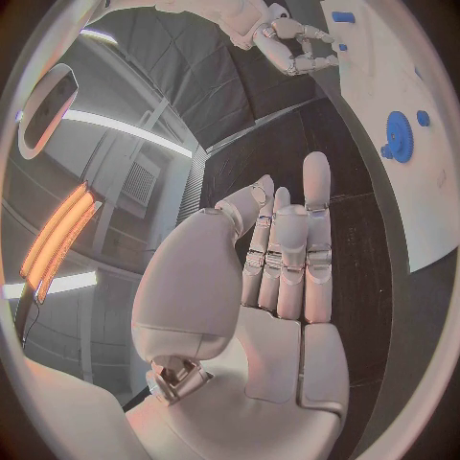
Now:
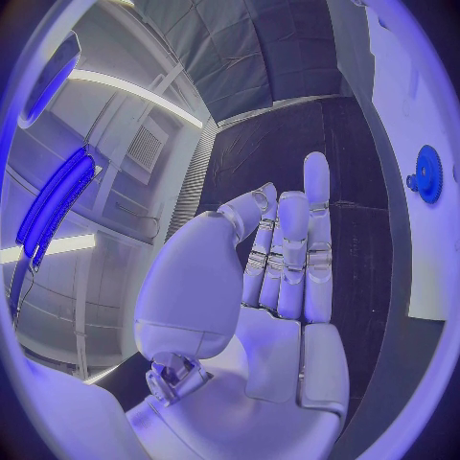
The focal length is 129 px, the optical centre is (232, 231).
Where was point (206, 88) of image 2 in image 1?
[192, 119]
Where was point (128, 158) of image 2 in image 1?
[124, 195]
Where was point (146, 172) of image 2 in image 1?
[141, 206]
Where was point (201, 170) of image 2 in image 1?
[195, 196]
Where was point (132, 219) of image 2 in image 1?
[132, 254]
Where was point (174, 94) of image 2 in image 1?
[162, 128]
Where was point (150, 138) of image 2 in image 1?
[143, 173]
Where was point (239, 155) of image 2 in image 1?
[229, 176]
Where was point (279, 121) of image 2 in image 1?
[263, 137]
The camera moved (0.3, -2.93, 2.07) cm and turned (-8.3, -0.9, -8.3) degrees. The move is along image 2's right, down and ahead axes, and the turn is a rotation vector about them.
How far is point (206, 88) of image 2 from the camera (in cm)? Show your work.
Match in image 1: (192, 119)
Lens distortion: too large to triangulate
Estimated depth ≈ 94.8 cm
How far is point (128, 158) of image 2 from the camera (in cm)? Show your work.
Match in image 1: (124, 195)
Lens distortion: too large to triangulate
Estimated depth ≈ 132.5 cm
